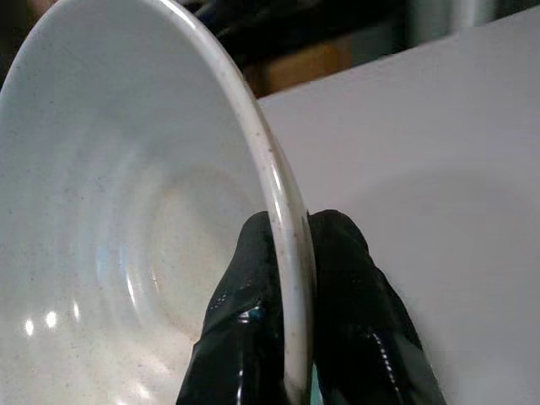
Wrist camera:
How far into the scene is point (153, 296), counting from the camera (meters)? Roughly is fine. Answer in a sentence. Point (153, 296) is at a depth of 0.15 meters.
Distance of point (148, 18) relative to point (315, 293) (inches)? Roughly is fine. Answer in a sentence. Taking depth into account, point (315, 293) and point (148, 18) are 3 inches apart.
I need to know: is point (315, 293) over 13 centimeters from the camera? No.
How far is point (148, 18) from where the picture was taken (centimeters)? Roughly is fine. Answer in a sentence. From the lens, point (148, 18) is about 9 centimeters away.
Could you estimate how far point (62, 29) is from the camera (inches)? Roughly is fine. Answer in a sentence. The camera is separated from point (62, 29) by 4 inches.
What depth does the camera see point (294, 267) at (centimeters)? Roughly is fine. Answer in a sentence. From where the picture was taken, point (294, 267) is about 6 centimeters away.
